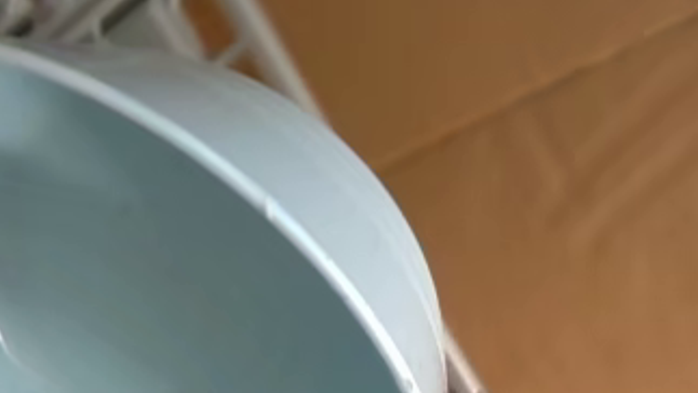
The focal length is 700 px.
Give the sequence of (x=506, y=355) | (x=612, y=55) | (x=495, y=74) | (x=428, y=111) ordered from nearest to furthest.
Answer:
(x=612, y=55)
(x=495, y=74)
(x=428, y=111)
(x=506, y=355)

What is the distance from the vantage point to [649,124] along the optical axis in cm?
37.9

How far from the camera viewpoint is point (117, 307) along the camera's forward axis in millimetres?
151

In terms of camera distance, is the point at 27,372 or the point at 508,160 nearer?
the point at 27,372

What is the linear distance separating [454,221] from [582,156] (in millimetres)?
99

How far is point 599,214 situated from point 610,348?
0.098 m

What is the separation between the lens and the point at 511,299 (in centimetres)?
46.7

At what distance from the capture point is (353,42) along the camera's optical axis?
44.7 centimetres

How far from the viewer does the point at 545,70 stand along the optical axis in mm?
395

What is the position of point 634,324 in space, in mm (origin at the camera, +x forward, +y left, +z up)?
(431, -184, -83)

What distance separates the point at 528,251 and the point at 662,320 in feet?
0.311

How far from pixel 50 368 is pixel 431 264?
354 mm

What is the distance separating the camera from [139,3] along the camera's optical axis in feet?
1.109

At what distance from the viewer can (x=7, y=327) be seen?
0.495ft

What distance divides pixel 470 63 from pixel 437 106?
0.035 m

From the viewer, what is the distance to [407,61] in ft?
1.430

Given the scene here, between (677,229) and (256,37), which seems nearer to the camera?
(256,37)

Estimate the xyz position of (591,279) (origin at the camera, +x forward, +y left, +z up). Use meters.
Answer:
(0.433, -0.155, -0.053)

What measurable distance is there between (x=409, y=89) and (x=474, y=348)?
0.634 ft

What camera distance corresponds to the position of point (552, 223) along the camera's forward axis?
0.431m

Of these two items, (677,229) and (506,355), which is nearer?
(677,229)

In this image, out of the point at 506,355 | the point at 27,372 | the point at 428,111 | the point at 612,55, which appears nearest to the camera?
the point at 27,372

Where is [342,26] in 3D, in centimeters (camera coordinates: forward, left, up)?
(44.7, 0.3, 10.6)
